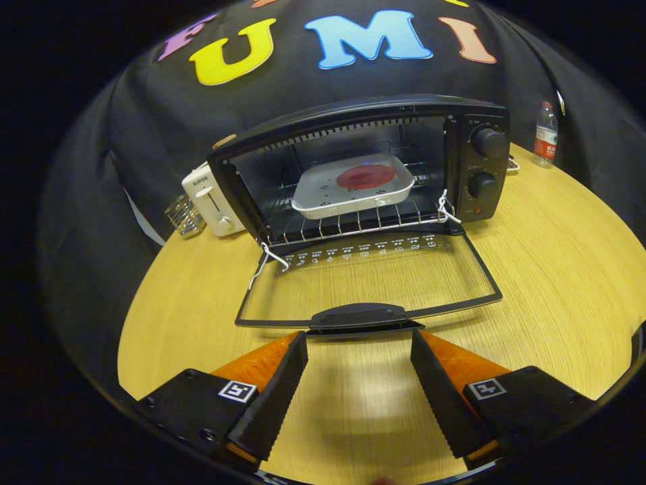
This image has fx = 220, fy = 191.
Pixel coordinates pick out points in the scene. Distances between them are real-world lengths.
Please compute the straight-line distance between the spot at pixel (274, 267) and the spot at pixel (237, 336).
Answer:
0.121 m
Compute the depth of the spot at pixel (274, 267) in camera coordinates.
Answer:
0.305 m
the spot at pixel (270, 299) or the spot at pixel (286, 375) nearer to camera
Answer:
the spot at pixel (286, 375)
